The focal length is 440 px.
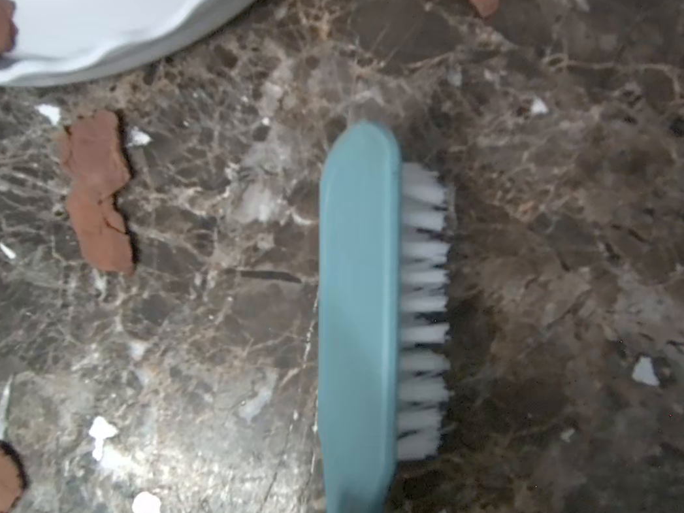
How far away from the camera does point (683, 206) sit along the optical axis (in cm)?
10.6

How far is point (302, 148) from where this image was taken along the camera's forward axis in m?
0.122

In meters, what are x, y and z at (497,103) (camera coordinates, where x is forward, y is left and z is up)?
(0.115, -0.040, 0.036)

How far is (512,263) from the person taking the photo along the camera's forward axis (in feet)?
0.364

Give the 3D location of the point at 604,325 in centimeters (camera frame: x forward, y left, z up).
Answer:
(10.7, -6.5, -1.6)

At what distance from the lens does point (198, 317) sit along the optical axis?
0.123 meters

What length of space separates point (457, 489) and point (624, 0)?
0.122 metres

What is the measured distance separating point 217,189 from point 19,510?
0.106m

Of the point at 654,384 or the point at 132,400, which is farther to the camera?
the point at 132,400

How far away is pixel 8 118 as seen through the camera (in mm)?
136

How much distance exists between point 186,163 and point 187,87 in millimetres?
20

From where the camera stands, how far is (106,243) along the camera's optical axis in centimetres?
12.8

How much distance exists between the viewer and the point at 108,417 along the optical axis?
0.408 ft

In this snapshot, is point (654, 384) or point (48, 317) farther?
point (48, 317)

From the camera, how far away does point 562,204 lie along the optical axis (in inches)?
4.34

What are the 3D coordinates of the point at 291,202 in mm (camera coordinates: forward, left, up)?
(121, 14, 13)

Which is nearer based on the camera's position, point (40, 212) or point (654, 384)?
point (654, 384)

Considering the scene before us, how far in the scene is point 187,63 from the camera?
0.128m

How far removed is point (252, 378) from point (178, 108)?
73 millimetres

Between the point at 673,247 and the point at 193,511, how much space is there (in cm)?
14.1

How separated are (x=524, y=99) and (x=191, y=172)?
0.298 ft
